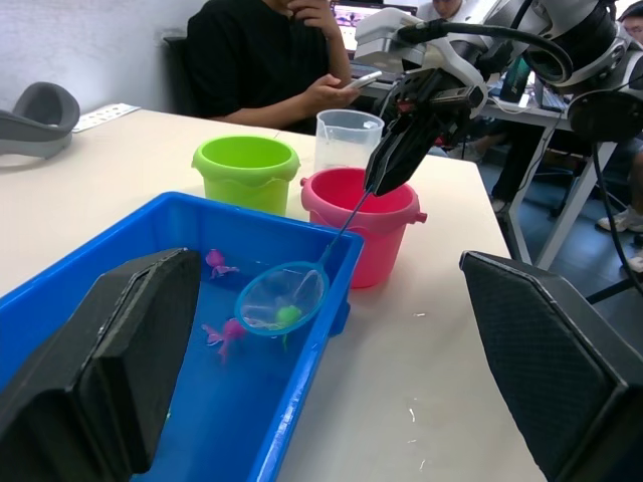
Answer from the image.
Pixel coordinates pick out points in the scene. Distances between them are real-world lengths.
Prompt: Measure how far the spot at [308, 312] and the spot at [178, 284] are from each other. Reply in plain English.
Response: It's about 21.5 cm.

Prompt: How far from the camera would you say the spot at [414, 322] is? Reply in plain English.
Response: Looks like 37.7 cm.

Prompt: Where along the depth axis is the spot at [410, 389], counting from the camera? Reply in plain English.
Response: It's about 31.0 cm away.

